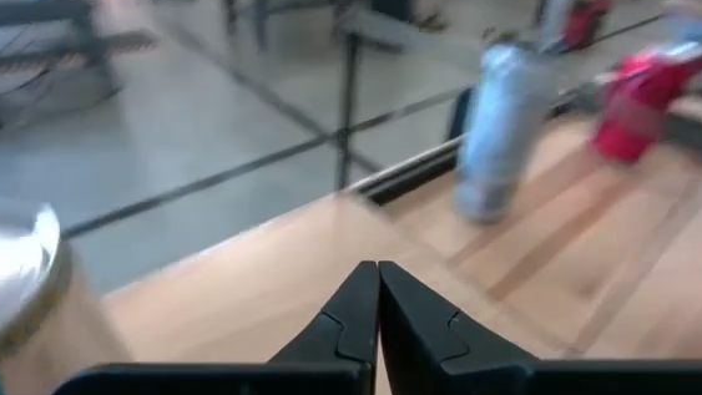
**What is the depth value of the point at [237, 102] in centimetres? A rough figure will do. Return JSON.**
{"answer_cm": 256}

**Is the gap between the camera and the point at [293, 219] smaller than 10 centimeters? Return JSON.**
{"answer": false}

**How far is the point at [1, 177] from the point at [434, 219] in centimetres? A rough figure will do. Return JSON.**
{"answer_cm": 223}

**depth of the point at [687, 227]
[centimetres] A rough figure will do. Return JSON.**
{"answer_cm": 39}

